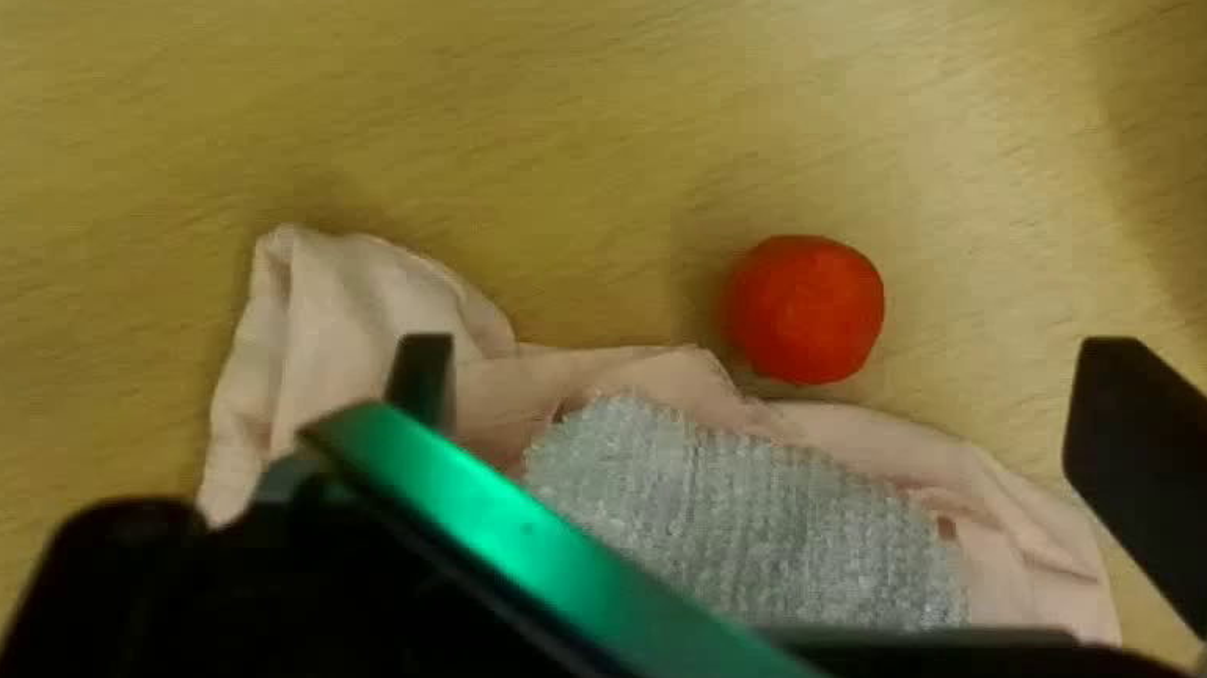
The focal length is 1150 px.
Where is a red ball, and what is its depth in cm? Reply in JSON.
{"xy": [804, 306], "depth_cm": 33.3}
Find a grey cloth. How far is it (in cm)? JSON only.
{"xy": [733, 513], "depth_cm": 26.4}
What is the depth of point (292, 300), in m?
0.340
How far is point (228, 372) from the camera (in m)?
0.353
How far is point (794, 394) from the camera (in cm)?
37.1
